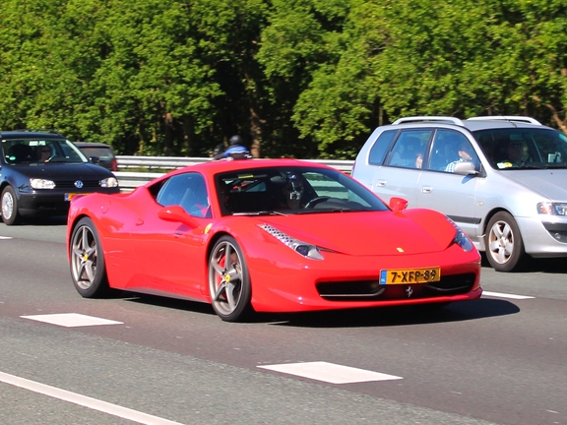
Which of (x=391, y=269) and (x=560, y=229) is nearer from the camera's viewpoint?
(x=391, y=269)

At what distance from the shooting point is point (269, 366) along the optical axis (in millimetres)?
7133

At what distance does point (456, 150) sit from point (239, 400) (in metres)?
8.18

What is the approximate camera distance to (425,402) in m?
6.02

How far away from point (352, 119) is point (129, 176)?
33.5ft

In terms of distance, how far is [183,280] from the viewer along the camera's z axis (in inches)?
371

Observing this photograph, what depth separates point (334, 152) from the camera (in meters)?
41.9

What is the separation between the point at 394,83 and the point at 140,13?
53.8ft

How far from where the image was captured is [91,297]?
1079 centimetres

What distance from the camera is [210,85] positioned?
45.5 m

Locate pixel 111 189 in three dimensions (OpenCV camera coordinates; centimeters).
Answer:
(-314, -42, 2156)

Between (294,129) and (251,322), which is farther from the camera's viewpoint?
(294,129)

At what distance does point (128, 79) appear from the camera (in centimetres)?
4571

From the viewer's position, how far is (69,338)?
8.41 m

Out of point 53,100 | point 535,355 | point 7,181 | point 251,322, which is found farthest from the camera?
point 53,100

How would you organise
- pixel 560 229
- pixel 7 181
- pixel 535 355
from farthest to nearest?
1. pixel 7 181
2. pixel 560 229
3. pixel 535 355

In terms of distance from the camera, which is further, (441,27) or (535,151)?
(441,27)

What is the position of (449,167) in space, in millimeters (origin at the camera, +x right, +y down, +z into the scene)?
(1949, -526, 13851)

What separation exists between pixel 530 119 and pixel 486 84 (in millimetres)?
15264

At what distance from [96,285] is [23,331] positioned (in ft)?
5.96

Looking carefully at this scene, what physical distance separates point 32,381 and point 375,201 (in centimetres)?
378

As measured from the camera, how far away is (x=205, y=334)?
8440 millimetres

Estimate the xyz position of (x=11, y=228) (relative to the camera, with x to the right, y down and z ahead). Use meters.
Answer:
(-4.74, 0.28, 20.55)
